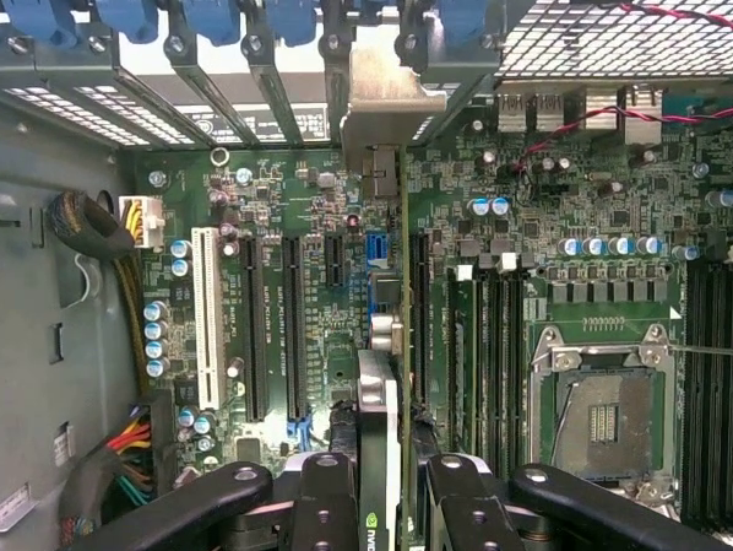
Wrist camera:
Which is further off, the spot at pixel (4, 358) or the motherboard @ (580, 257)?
Looks like the motherboard @ (580, 257).
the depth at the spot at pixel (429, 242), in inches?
The depth is 9.4 in.
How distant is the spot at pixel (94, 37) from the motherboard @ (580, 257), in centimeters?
~22.2 cm
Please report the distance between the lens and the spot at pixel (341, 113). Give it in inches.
Depth: 7.1 in.
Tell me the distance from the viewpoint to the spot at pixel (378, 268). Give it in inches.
About 9.3 in from the camera.
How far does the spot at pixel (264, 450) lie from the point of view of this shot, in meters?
The camera is 0.242 m from the spot at pixel (264, 450).
